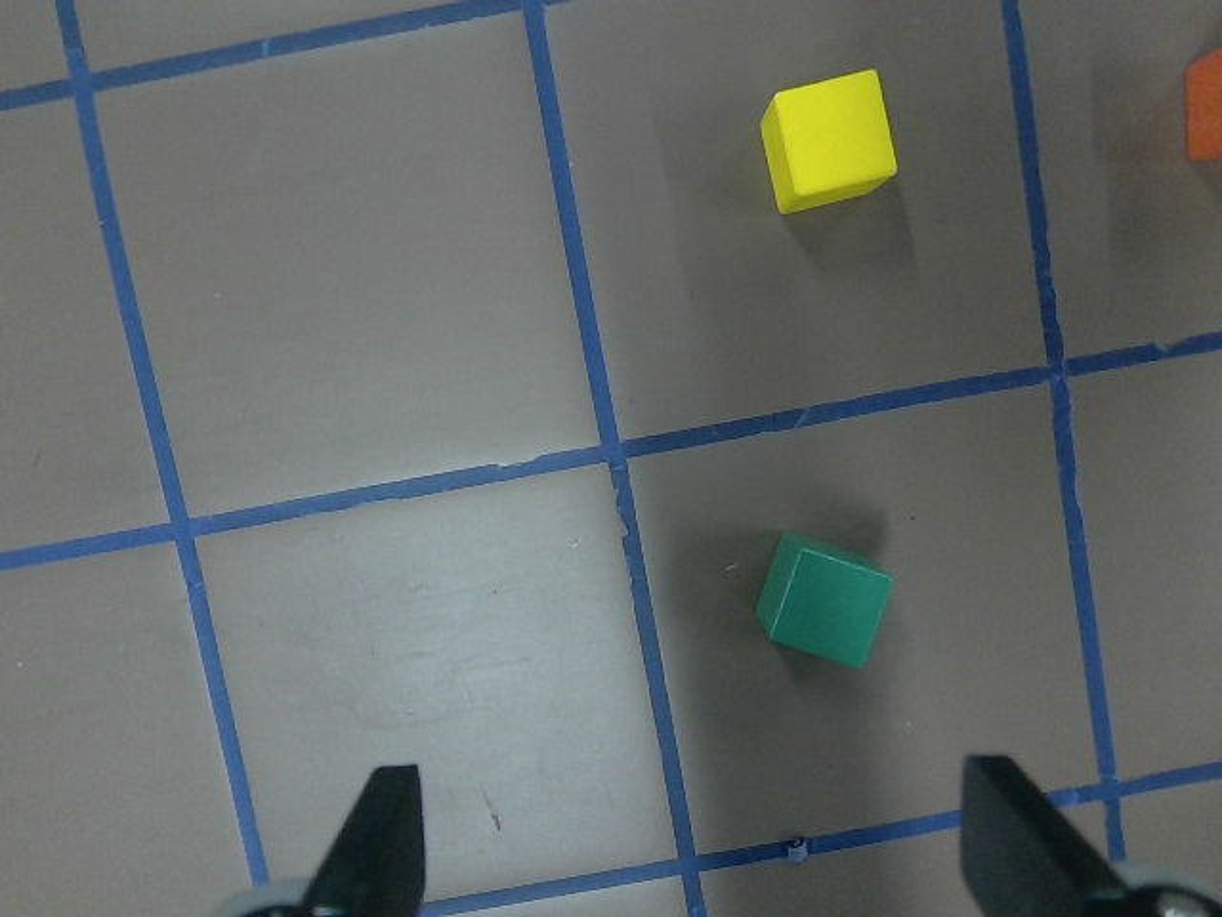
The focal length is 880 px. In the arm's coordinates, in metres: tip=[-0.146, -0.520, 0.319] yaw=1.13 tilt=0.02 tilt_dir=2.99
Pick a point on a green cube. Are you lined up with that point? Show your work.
Green cube: pixel (821, 606)
Where the gripper would land: (642, 514)
Error right in the picture ≈ 0.086 m
Error up in the picture ≈ -0.039 m
Picture right, in the arm's axes = (cos(yaw), sin(yaw)) = (cos(1.13), sin(1.13)) = (0.427, 0.904)
Picture up, in the arm's axes = (-sin(yaw), cos(yaw)) = (-0.904, 0.427)
Move = error right · picture right + error up · picture up = 0.086 · (0.427, 0.904) + (-0.039) · (-0.904, 0.427) = (0.072, 0.061) m
New position = tip + move = (-0.146, -0.520) + (0.072, 0.061) = (-0.074, -0.459) m
Distance to move = √(0.072² + 0.061²) = 0.094 m
Lined up (within 0.02 m)? 0.094 ≥ 0.02, so no
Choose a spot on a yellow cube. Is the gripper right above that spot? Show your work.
Yellow cube: pixel (825, 128)
Where the gripper would land: (642, 514)
Error right in the picture ≈ 0.085 m
Error up in the picture ≈ 0.190 m
Picture right, in the arm's axes = (cos(yaw), sin(yaw)) = (cos(1.13), sin(1.13)) = (0.427, 0.904)
Picture up, in the arm's axes = (-sin(yaw), cos(yaw)) = (-0.904, 0.427)
Move = error right · picture right + error up · picture up = 0.085 · (0.427, 0.904) + 0.190 · (-0.904, 0.427) = (-0.135, 0.158) m
New position = tip + move = (-0.146, -0.520) + (-0.135, 0.158) = (-0.281, -0.362) m
Distance to move = √((-0.135)² + 0.158²) = 0.208 m
Lined up (within 0.02 m)? 0.208 ≥ 0.02, so no
